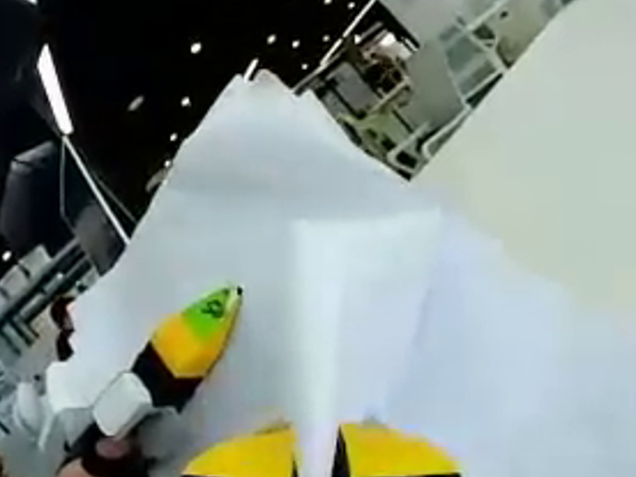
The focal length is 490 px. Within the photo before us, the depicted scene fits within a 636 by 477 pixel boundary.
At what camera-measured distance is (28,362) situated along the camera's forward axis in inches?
158.18

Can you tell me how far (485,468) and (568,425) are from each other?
0.113 ft

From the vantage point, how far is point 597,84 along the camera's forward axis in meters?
0.38

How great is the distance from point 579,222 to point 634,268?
0.232 feet

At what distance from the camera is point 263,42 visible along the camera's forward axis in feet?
18.14

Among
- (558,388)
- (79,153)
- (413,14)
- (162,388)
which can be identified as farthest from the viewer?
(413,14)

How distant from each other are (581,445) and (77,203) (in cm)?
80.3

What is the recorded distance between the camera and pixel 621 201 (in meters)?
0.22

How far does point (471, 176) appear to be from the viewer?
47.6cm

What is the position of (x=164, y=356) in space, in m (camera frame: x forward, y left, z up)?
(0.227, 0.075, -0.059)

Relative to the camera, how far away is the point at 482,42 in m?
2.99

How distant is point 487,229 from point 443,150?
359 mm

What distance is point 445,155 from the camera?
0.64 meters

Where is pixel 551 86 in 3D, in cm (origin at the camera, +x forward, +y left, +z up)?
(49.5, -27.1, 17.2)

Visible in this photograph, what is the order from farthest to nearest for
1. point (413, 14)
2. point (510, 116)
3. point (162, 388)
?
point (413, 14)
point (510, 116)
point (162, 388)

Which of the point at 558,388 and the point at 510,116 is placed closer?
the point at 558,388

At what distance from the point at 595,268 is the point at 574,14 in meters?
0.72

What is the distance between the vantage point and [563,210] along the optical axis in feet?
0.89

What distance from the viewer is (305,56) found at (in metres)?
5.37

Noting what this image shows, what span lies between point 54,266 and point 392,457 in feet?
16.31

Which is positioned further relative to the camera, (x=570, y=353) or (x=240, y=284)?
(x=240, y=284)

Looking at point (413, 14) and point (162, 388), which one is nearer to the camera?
point (162, 388)

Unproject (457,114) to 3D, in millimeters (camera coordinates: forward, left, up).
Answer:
(1978, -600, 530)
